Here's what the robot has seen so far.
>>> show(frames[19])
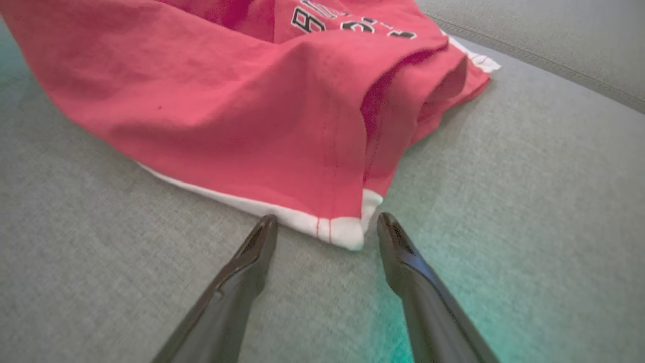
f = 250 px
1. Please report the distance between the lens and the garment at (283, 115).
4 inches
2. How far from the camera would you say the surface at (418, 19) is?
6 inches
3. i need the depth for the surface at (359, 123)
3 inches
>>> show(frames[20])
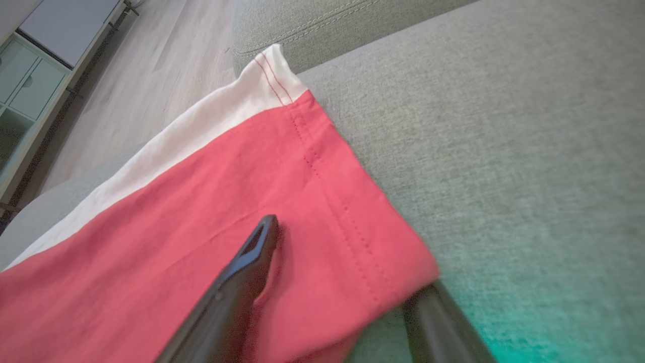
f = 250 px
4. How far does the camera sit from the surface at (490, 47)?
4 inches
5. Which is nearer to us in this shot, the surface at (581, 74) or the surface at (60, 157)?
The surface at (581, 74)
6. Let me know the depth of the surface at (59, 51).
59 inches
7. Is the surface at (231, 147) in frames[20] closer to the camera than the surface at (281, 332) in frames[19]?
Nope
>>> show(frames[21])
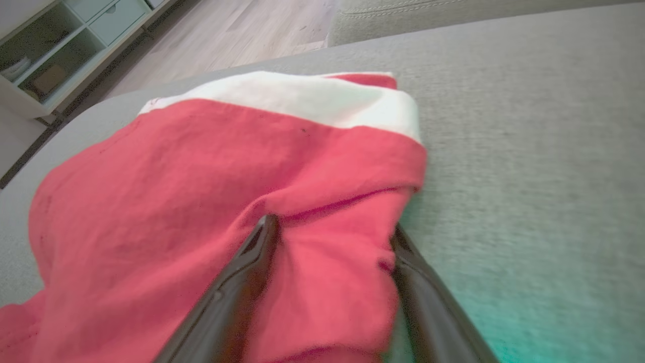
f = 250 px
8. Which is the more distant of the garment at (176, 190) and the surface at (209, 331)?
The garment at (176, 190)
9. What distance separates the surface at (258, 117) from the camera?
4 inches
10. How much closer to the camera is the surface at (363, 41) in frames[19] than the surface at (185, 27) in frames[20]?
52 inches
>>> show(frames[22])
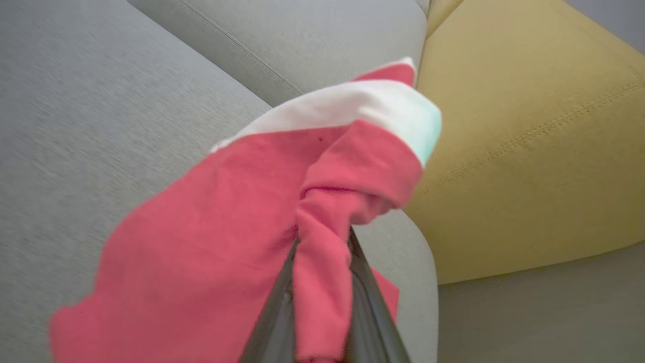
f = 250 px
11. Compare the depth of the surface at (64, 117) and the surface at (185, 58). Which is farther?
The surface at (185, 58)
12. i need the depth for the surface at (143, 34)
11 inches
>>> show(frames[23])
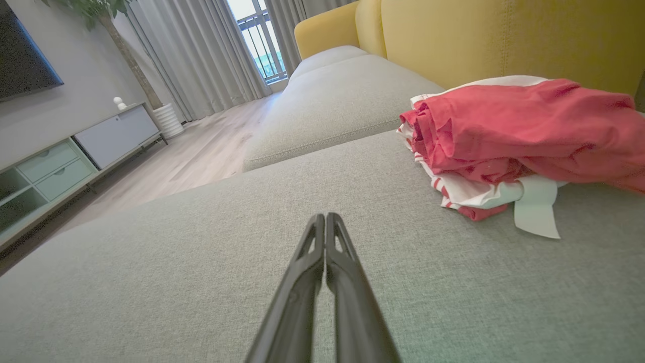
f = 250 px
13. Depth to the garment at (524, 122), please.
7 inches
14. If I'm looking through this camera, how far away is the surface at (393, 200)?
9 inches
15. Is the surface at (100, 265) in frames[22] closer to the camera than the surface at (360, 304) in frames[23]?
Nope
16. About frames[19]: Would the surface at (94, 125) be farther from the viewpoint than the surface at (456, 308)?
Yep
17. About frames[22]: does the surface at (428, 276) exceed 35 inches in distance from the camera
Nope
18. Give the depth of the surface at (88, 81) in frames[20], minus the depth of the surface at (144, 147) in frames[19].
69 inches
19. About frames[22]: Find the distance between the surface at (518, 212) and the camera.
15 inches
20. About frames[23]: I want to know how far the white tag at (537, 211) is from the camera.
7 inches
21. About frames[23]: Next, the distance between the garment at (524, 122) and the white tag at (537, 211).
3 inches
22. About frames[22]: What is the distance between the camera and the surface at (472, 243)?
18 inches
